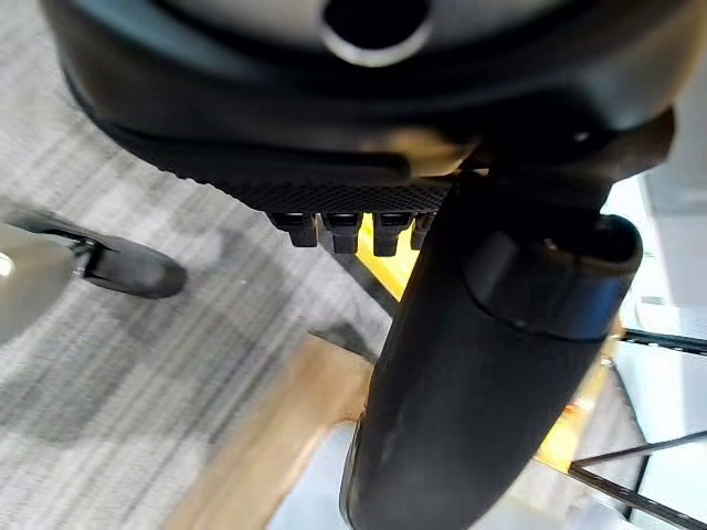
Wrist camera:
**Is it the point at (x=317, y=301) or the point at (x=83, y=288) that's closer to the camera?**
The point at (x=83, y=288) is closer to the camera.

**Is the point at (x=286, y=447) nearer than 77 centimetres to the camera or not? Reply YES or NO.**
YES

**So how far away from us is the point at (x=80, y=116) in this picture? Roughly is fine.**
43 centimetres from the camera.

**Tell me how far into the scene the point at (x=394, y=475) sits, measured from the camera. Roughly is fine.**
Maybe 6 centimetres.

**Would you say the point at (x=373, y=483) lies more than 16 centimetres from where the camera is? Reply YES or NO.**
NO

